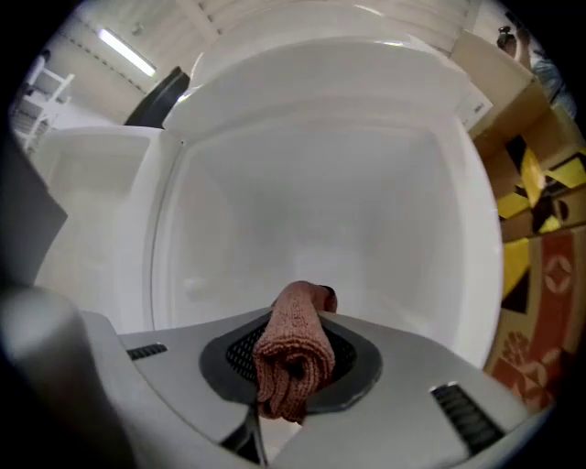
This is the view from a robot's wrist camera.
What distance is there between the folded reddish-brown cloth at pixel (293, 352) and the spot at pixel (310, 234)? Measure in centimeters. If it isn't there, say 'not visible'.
Looks like 20.1 cm.
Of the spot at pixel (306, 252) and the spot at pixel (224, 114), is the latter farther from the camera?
no
